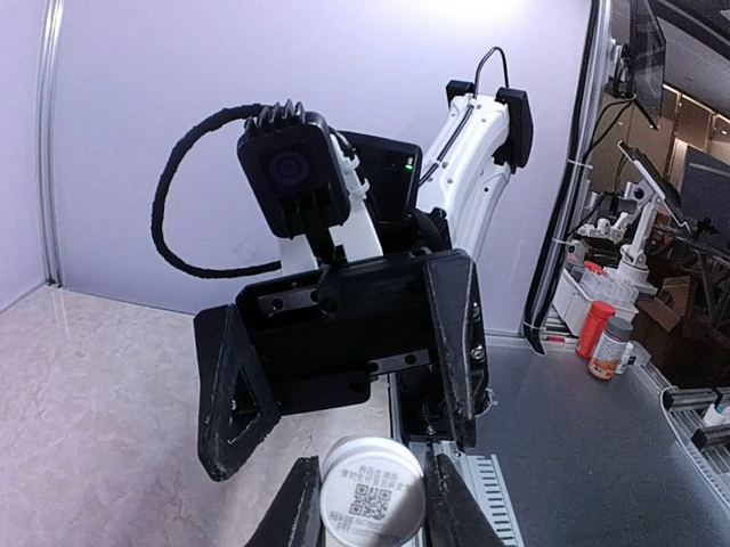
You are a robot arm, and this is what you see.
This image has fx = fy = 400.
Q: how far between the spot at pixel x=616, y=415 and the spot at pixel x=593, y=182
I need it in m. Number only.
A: 0.411
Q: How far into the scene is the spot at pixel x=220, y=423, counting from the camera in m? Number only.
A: 0.127
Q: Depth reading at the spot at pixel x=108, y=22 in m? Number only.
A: 0.539
